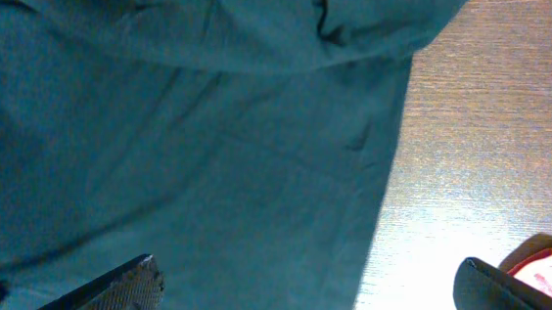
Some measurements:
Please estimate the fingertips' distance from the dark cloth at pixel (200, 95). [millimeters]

237 millimetres

